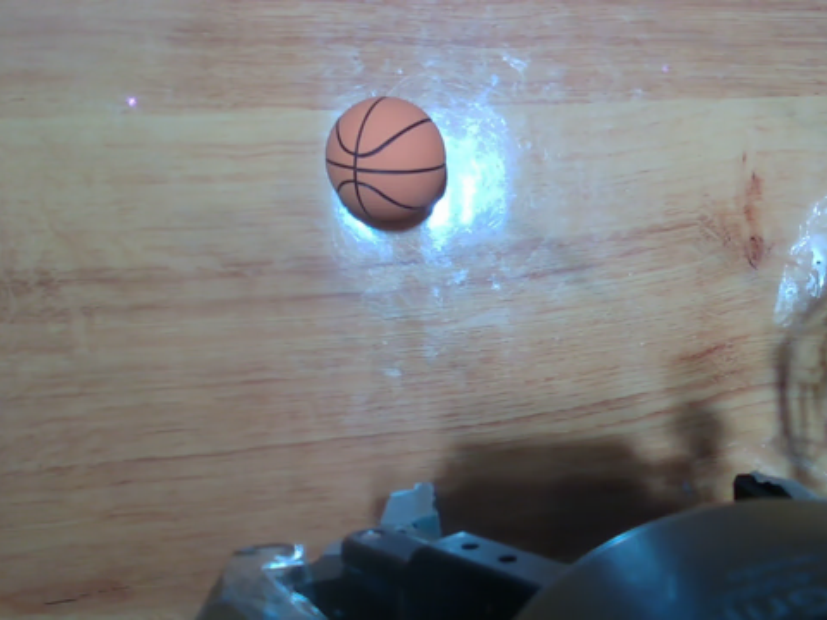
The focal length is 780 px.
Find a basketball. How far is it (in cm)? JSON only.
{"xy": [386, 147], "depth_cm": 36.5}
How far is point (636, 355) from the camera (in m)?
0.427
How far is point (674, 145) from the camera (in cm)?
42.3
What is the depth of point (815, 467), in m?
0.428
